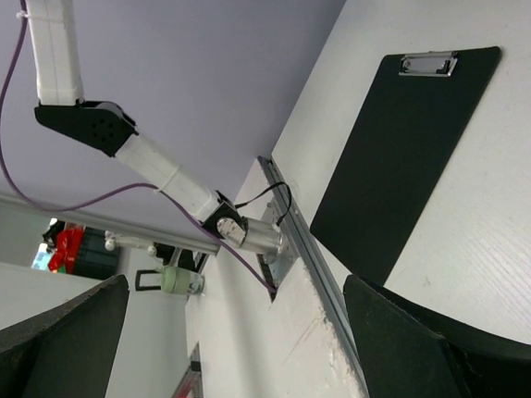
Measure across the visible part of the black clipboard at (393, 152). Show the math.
Physical size: about 30.5 cm
Edges: (339, 259), (445, 52)
Size in pixels = sqrt((445 - 339)^2 + (259 - 52)^2) = 233 px
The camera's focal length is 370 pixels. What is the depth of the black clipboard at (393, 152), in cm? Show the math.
Depth = focal length * physical size / size in pixels = 370 * 30.5 / 233 = 48.4 cm
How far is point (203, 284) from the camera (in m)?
1.14
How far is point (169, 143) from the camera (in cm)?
89.8
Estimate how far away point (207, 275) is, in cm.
112.8
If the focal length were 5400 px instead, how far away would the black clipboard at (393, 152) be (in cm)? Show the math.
Depth = focal length * physical size / size in pixels = 5400 * 30.5 / 233 = 706.9 cm
